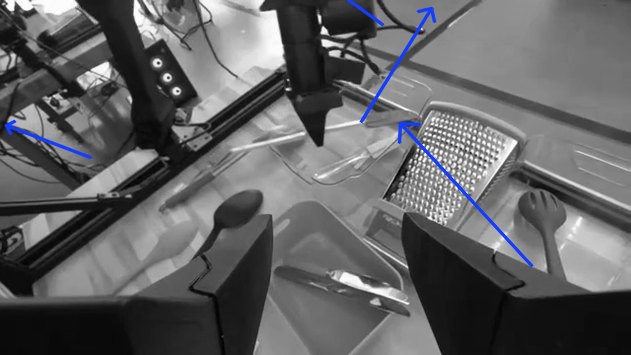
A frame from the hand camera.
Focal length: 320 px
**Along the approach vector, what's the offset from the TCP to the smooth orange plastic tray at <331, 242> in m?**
About 0.339 m

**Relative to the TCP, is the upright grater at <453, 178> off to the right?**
Yes

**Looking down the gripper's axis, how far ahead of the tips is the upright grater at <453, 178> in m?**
About 0.302 m

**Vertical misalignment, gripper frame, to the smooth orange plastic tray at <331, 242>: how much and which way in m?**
Down: 0.218 m

